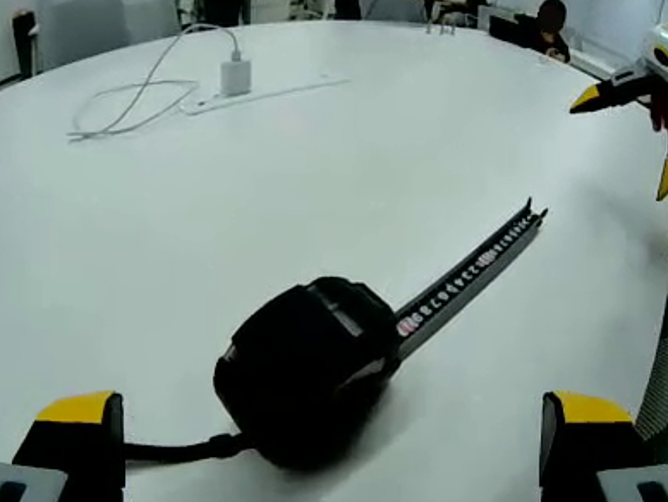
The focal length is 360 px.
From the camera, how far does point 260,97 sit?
0.491m

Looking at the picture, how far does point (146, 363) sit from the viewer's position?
193mm

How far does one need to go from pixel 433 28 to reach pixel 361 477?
1.601 m

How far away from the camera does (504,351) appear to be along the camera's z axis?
22.8 centimetres

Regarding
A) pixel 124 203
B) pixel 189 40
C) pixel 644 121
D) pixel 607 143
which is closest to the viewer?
pixel 124 203

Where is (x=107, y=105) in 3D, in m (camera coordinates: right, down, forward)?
(-0.357, -0.220, 0.454)

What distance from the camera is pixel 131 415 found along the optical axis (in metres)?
0.168

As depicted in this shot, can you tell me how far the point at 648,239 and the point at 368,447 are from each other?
443 millimetres

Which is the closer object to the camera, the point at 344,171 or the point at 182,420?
the point at 182,420

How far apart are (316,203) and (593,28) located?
18.028 ft

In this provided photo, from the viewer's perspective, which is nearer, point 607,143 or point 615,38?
point 607,143

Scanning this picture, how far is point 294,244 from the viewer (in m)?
0.280

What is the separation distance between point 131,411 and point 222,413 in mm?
55

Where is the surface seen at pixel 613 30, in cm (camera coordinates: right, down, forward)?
(373.6, -289.1, 306.5)

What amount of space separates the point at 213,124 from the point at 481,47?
3.902 feet

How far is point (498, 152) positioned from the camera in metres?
0.447

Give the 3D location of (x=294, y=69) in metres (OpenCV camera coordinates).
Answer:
(-0.074, -0.329, 0.602)

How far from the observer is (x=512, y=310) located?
0.255 meters

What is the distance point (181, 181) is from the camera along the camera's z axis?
32.6cm

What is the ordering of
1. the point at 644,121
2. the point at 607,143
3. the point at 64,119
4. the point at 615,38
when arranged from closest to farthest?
1. the point at 64,119
2. the point at 607,143
3. the point at 644,121
4. the point at 615,38

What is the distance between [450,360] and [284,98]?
0.429 m

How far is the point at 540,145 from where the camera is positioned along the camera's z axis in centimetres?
49.6

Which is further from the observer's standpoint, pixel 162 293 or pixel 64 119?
pixel 64 119
